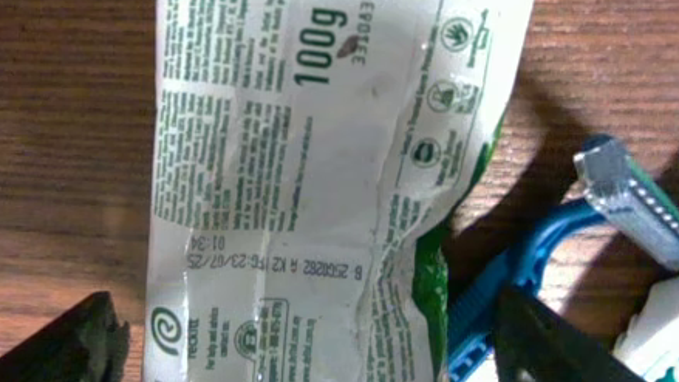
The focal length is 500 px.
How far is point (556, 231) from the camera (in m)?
0.10
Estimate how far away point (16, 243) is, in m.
0.11
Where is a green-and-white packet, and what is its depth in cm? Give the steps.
Pixel: (319, 169)
Opposite edges: (152, 179), (470, 191)
Apparent size = √((470 - 152)² + (191 - 179)²) = 318 px
True size ≈ 5.0 cm
Depth = focal length × true size / apparent size = 500 × 5.0 / 318 = 7.9 cm
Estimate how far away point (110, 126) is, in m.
0.10
